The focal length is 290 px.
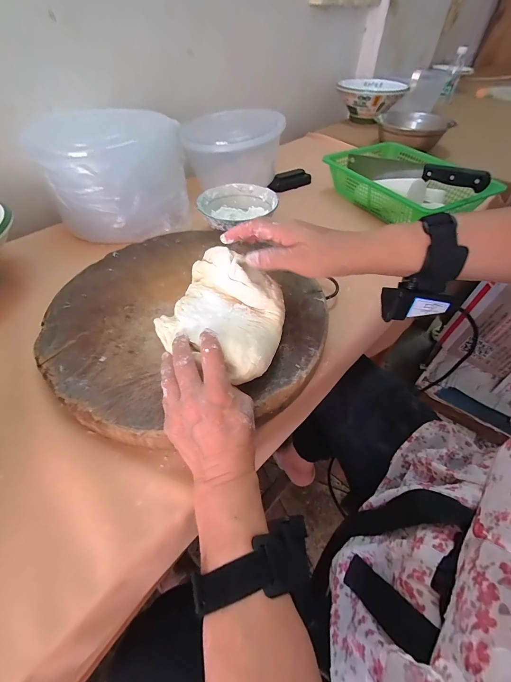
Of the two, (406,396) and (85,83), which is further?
(85,83)

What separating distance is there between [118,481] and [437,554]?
0.944ft

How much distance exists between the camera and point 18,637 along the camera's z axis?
8.46 inches

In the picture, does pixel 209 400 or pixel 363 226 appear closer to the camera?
pixel 209 400

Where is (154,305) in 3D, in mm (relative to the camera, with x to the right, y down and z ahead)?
(-134, -47, 391)

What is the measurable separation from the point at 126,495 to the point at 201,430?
0.10 meters

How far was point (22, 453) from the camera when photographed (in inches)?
11.88

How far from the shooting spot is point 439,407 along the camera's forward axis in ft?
3.52

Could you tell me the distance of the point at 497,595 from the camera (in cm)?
16.1

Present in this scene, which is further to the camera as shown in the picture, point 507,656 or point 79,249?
point 79,249

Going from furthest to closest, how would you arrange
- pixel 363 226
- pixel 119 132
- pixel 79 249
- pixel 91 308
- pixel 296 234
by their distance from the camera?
1. pixel 363 226
2. pixel 79 249
3. pixel 119 132
4. pixel 91 308
5. pixel 296 234

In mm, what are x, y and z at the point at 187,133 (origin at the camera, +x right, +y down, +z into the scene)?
(-133, -409, 581)

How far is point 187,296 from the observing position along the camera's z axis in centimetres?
34.9

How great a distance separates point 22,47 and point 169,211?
0.55 m

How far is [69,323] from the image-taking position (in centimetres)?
36.5

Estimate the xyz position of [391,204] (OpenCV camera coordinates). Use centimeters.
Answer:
(26.0, -26.1, 56.3)

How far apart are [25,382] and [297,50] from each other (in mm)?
1393

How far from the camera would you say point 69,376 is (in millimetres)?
317

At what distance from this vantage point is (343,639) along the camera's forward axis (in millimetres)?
283

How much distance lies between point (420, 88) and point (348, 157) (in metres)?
0.81

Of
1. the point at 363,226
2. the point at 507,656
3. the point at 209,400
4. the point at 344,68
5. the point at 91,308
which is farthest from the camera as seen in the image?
the point at 344,68

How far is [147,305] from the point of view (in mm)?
391

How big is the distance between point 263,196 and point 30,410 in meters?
0.51
